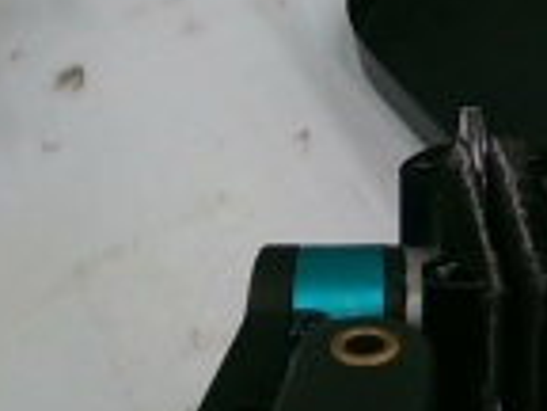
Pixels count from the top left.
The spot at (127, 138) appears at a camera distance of 17.1 in.
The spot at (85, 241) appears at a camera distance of 15.5 in.
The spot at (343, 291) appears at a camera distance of 3.5 in.
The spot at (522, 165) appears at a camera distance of 3.9 in.
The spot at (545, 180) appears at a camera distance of 3.7 in.
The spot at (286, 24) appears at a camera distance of 18.3 in.
